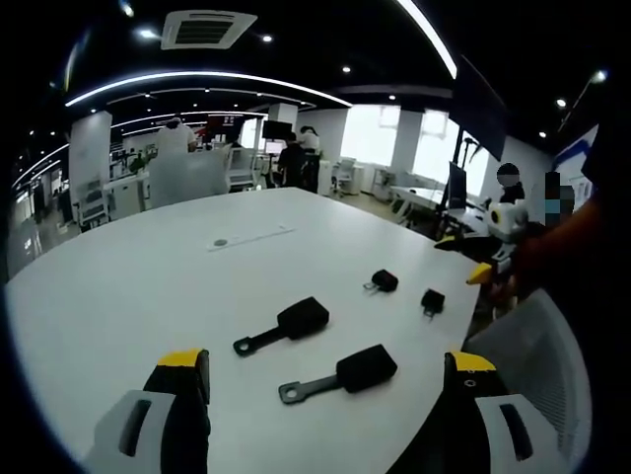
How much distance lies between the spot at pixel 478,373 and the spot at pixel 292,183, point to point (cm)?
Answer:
About 315.5cm.
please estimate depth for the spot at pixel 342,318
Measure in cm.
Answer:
Somewhere near 36.0cm.
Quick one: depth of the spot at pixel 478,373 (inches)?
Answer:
Roughly 2.6in from the viewpoint.
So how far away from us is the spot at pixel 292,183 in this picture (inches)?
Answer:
It's about 117.2in away.
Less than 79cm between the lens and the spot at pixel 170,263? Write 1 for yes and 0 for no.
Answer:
1
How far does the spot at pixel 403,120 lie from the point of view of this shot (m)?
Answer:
I'd estimate 4.086m.
